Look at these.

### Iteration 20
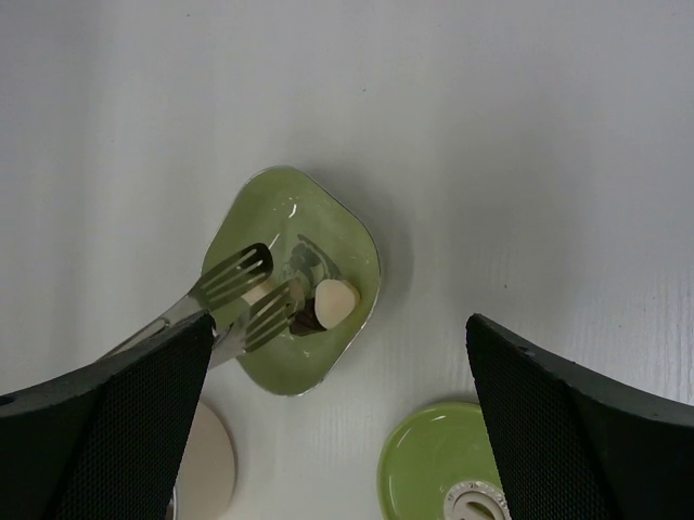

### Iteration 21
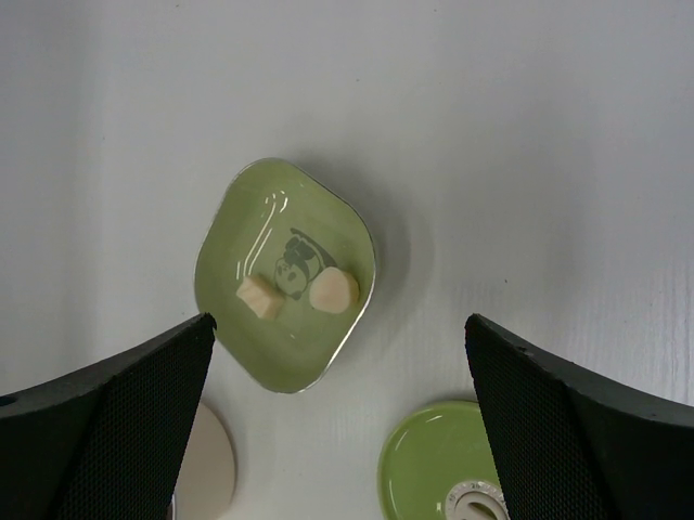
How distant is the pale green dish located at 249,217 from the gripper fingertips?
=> 7.9 in.
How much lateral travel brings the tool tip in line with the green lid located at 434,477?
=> Right 2.3 in.

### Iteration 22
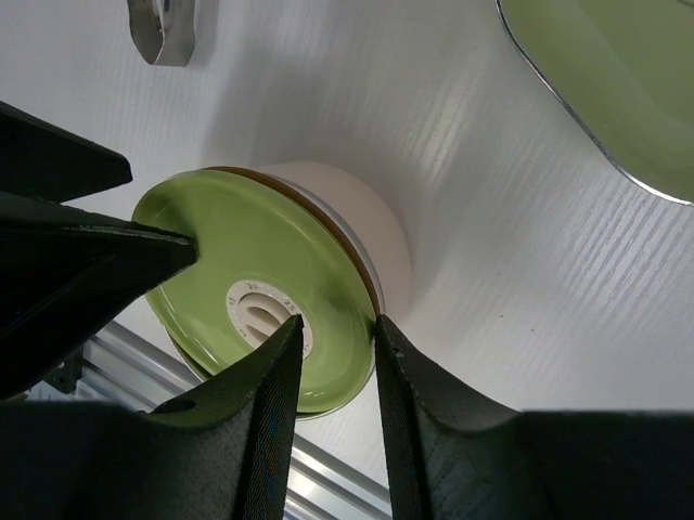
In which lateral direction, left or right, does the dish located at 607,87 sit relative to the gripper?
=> Right.
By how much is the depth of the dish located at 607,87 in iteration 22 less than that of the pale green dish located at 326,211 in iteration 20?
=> 5.9 in.
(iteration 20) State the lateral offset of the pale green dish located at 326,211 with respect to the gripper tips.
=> Left 0.4 in.
